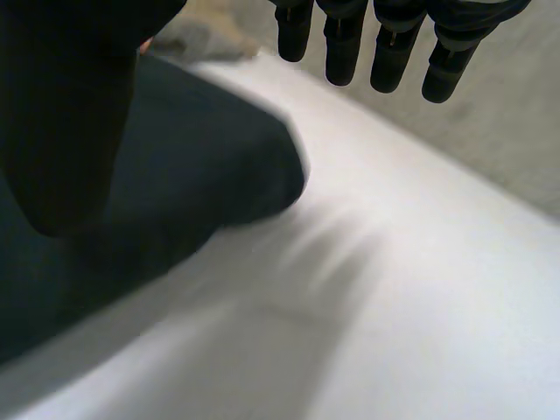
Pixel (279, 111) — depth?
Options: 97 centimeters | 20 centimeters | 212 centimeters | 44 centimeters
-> 44 centimeters
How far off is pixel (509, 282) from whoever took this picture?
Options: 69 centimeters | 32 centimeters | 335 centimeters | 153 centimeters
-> 32 centimeters
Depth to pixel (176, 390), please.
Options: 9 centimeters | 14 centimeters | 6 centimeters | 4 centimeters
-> 14 centimeters
